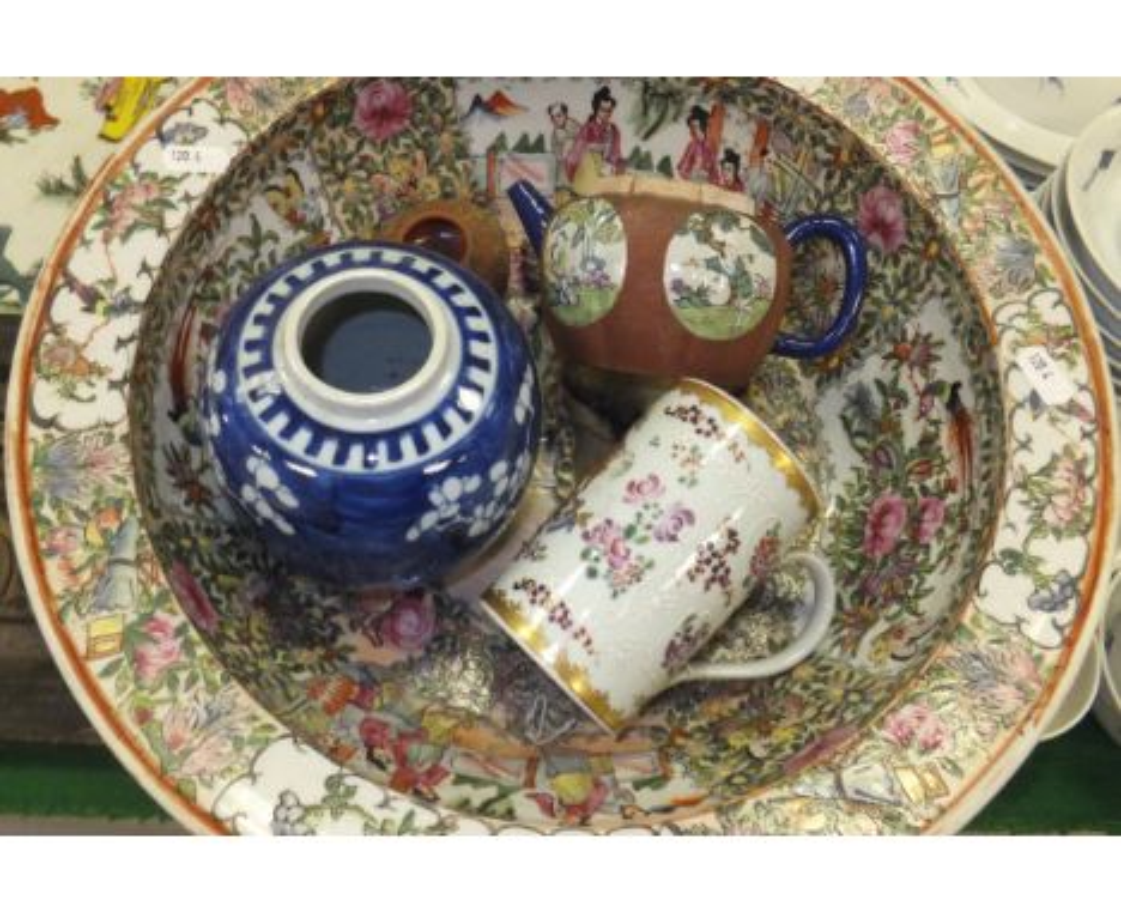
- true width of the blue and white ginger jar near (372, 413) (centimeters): 12.2
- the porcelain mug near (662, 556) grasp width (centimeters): 9.8
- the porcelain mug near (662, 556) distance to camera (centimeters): 62.1
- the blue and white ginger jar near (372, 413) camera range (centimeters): 58.8
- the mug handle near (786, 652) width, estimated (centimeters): 4.1
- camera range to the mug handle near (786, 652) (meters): 0.674
